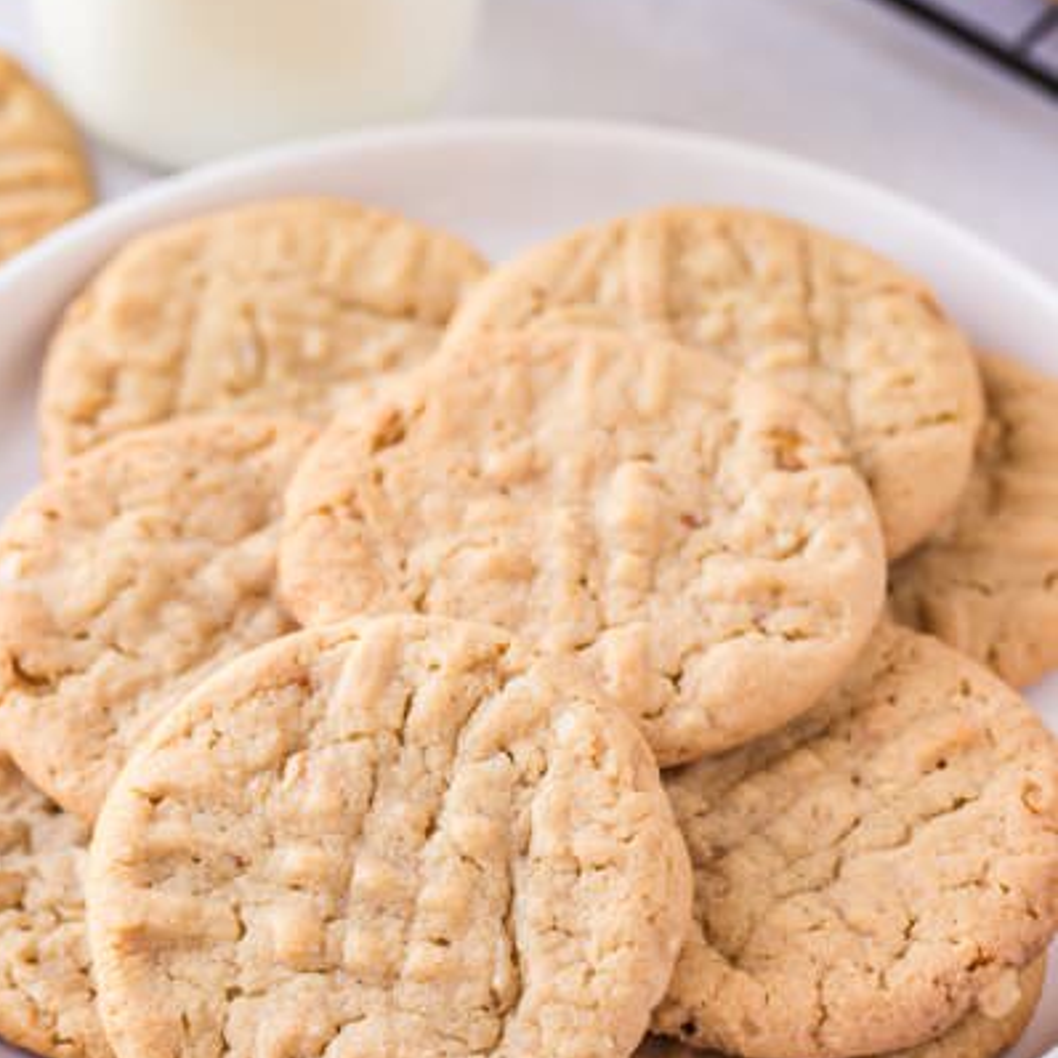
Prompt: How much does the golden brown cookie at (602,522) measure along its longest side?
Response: Approximately 7.2 cm.

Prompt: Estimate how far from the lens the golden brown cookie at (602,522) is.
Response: Estimated at 43.7 cm.

